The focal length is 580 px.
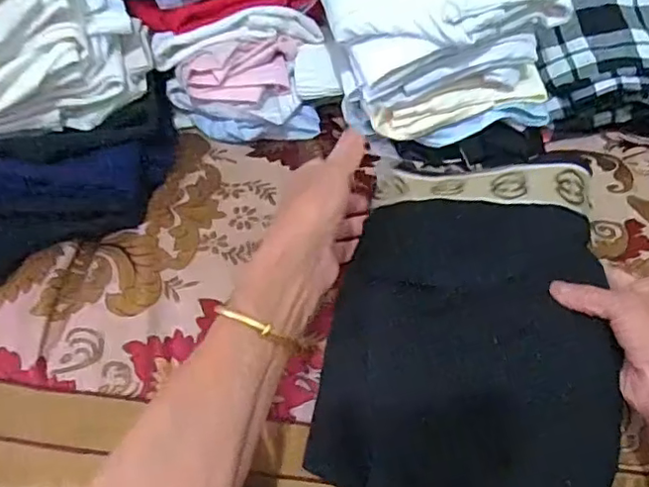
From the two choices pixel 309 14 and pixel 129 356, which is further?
pixel 309 14

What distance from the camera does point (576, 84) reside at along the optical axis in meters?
0.543

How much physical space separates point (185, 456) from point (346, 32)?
1.190 feet

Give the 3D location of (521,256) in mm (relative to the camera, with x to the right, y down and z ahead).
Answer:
(152, 11, 428)

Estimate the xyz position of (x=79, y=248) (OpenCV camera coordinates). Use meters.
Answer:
(-0.196, 0.008, 0.512)

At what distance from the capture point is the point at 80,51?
1.554ft

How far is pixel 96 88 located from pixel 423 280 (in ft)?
0.976

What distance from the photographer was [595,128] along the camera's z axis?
0.586 metres

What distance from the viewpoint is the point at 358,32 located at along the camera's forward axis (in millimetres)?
488

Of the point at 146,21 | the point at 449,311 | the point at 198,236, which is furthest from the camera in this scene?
the point at 146,21

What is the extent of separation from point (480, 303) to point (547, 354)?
0.207 ft

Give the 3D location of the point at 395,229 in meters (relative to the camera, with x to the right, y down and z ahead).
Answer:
(0.060, -0.010, 0.468)

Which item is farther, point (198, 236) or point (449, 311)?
point (198, 236)

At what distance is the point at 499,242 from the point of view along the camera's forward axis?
1.435ft

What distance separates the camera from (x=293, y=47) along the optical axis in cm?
58.9

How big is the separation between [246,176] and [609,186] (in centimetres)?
33.4

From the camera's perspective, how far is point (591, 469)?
38.4cm

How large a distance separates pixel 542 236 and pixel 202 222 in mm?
279

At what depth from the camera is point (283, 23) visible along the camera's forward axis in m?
0.586

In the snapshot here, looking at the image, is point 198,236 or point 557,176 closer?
point 557,176

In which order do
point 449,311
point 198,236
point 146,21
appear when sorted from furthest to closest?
1. point 146,21
2. point 198,236
3. point 449,311

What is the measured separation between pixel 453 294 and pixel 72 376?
0.948ft

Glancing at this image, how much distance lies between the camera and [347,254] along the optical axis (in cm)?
47.1
